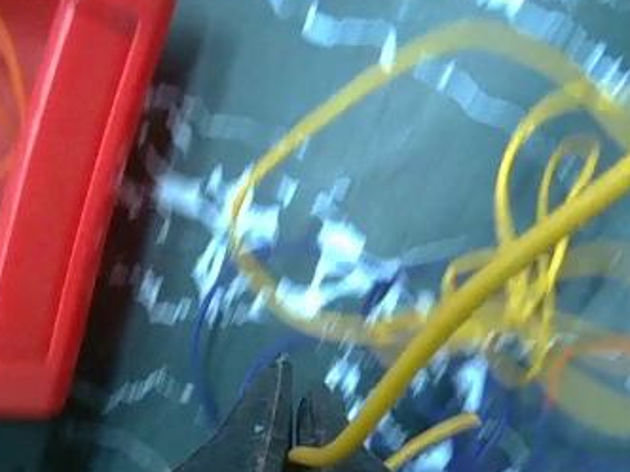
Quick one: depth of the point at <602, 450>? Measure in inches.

Roughly 8.9in.

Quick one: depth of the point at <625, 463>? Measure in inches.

Roughly 8.9in.

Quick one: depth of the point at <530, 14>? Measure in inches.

Roughly 9.1in.

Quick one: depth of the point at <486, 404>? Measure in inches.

Roughly 9.1in.

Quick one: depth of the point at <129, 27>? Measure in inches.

Roughly 8.3in.

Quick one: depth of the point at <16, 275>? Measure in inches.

Roughly 8.1in.

